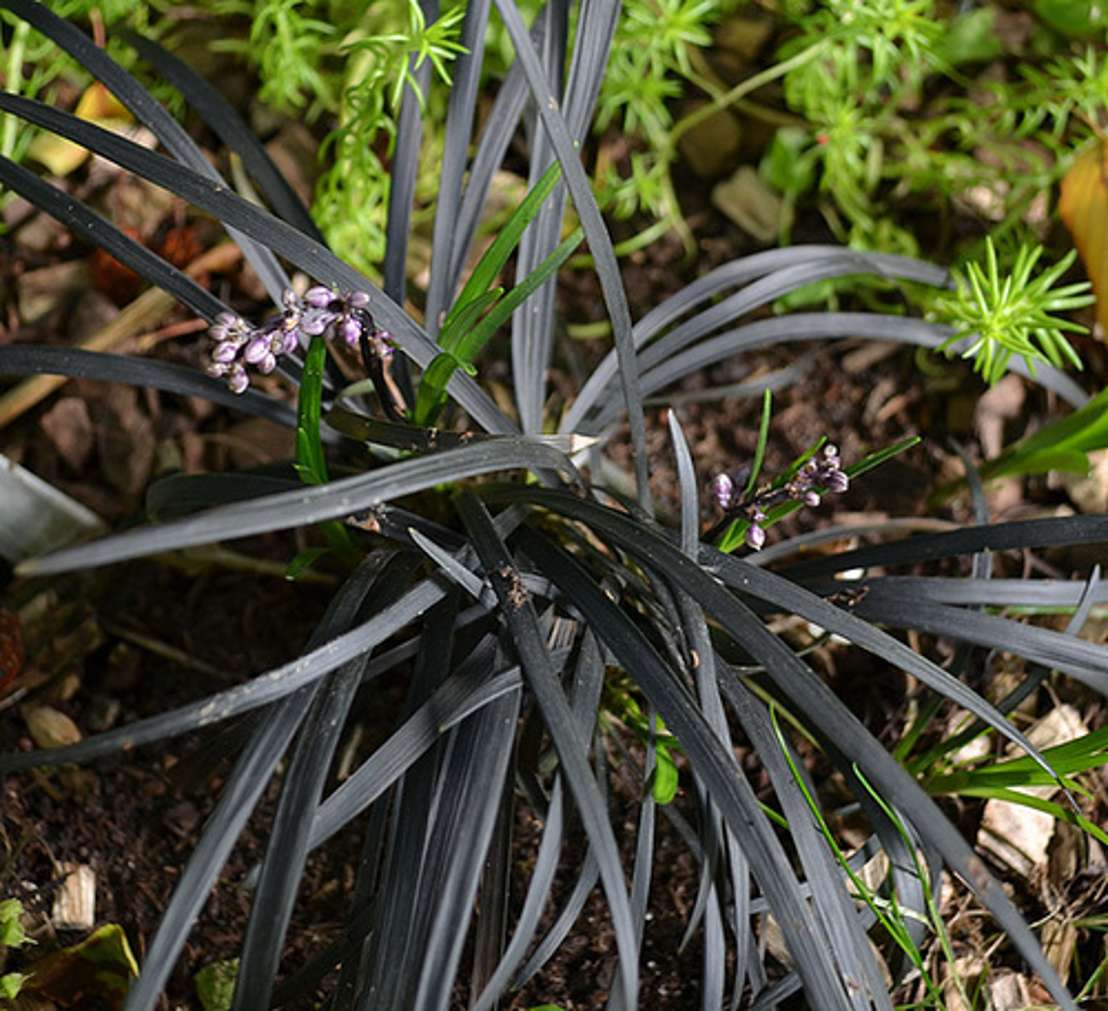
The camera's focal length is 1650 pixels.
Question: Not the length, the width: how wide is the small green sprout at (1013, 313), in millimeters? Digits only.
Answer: 27

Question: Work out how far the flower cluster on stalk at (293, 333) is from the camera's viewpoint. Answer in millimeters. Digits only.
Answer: 257

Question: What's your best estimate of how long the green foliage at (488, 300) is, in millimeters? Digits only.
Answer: 49

